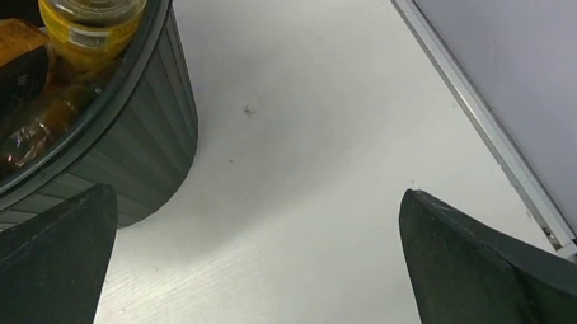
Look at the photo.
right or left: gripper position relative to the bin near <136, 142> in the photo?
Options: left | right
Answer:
right
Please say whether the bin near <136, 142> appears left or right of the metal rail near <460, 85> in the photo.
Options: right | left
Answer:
left
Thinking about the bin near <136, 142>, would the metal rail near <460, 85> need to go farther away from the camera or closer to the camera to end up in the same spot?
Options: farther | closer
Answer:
closer
